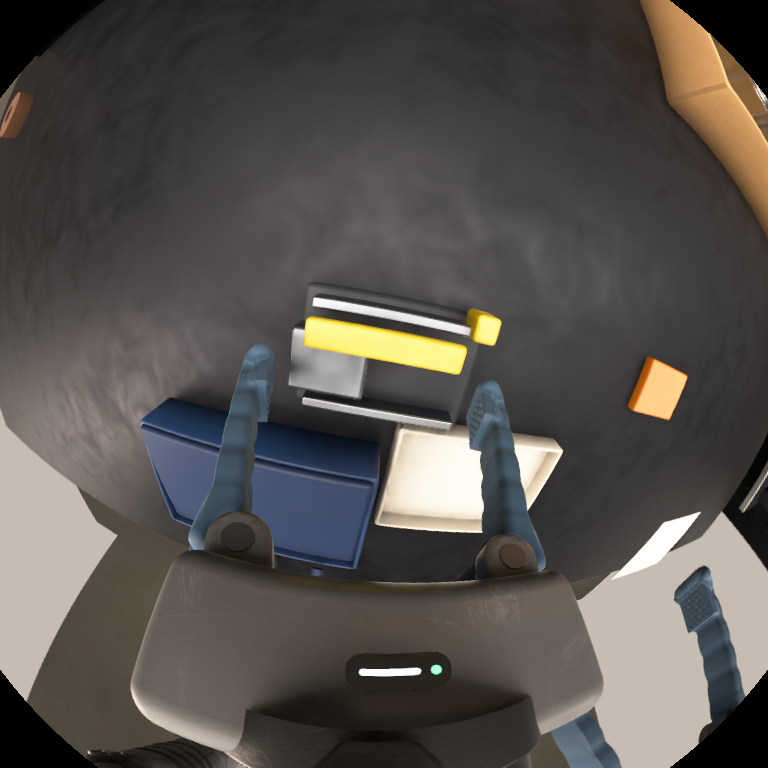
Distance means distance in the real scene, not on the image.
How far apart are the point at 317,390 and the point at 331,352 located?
2.8 centimetres

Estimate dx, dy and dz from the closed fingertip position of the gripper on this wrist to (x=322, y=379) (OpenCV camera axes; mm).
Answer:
(-33, -2, 1)

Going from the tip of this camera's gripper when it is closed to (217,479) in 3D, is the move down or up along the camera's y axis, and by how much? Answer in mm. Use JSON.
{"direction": "down", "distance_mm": 31}

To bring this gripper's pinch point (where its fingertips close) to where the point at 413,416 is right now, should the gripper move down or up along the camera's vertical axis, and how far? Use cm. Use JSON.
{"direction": "down", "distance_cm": 2.4}

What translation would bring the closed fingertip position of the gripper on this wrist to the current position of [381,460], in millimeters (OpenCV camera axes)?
(3, 71, 83)

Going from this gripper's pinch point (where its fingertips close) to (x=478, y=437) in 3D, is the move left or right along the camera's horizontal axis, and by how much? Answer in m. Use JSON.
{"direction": "right", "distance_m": 0.057}

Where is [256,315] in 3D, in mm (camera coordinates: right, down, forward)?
(-100, -54, 207)

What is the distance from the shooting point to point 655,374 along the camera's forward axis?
0.206 meters

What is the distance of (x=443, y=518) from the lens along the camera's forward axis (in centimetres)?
28.4

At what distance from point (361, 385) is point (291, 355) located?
0.048 m

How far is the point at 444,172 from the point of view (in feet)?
0.536

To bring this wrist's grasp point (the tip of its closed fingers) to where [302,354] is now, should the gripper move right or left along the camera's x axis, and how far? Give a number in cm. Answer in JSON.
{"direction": "left", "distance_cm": 4.5}

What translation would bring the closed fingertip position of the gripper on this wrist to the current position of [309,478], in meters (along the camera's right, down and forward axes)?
(-0.049, 0.070, 0.022)

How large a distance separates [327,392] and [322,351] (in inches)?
1.08

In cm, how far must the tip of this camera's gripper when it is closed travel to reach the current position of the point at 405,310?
4.9

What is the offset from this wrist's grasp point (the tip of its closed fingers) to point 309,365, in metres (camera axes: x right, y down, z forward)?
(-0.041, -0.011, -0.002)

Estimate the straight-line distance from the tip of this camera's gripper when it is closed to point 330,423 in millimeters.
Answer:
86

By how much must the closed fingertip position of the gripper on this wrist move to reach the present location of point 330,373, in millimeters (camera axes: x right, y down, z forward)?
(-28, -6, 0)

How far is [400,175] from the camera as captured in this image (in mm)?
165

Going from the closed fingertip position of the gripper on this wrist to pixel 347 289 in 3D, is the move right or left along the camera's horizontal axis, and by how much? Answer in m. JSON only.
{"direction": "left", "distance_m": 0.019}
